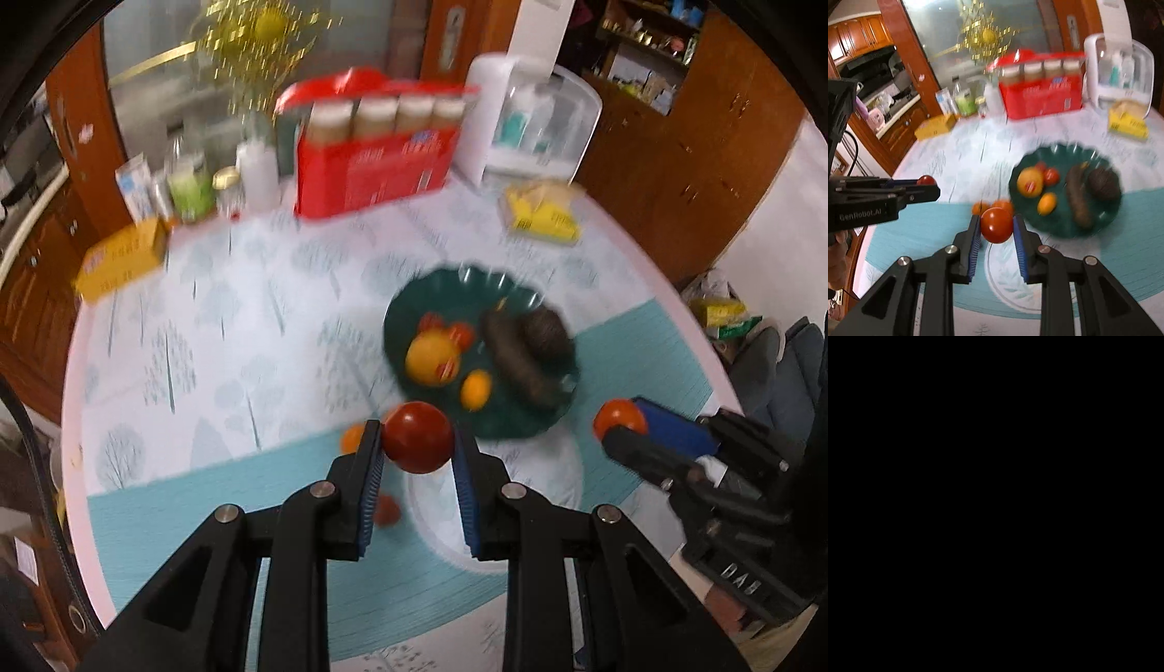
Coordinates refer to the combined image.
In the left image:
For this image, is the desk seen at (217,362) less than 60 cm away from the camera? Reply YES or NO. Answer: YES
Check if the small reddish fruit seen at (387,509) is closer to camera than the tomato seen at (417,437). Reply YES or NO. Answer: NO
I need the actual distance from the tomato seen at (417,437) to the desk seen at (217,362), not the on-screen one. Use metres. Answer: Somewhere around 0.317 m.
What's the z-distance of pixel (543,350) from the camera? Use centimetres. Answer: 34.8 cm.
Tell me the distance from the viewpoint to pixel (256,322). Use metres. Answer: About 0.361 m from the camera.
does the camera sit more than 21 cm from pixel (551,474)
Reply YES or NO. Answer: YES
